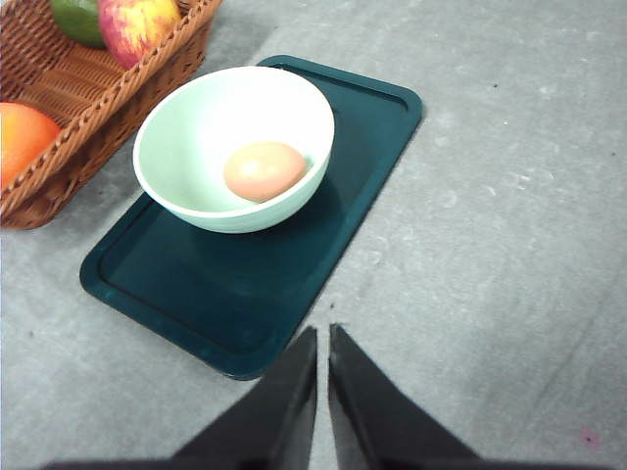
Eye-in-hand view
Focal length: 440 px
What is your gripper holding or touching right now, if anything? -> My gripper doesn't appear to be holding or touching anything.
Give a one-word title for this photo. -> Tabletop
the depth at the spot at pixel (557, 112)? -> approximately 35.7 cm
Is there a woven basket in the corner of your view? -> Yes, there is a brown woven basket in the top-left corner.
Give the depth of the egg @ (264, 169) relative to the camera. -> approximately 29.9 cm
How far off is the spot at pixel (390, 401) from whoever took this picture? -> approximately 8.3 cm
